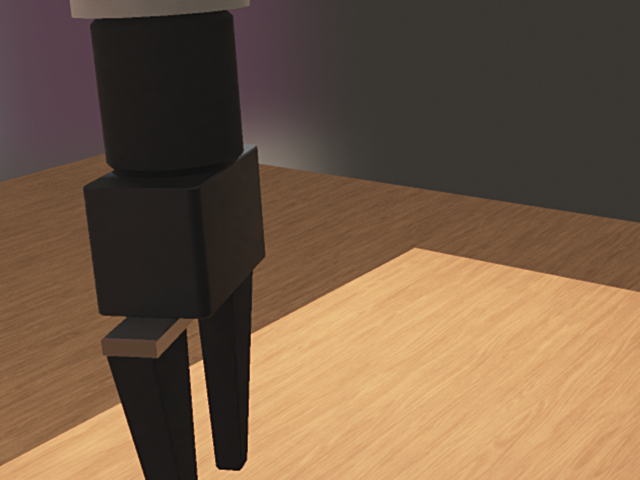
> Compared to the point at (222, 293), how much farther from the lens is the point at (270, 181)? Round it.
Approx. 517 centimetres.
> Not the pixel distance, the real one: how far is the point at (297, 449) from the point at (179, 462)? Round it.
Approx. 76 centimetres.
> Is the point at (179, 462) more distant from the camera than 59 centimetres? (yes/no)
No.
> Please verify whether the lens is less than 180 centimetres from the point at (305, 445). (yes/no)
Yes.
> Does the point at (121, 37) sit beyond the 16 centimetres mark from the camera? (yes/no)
Yes.
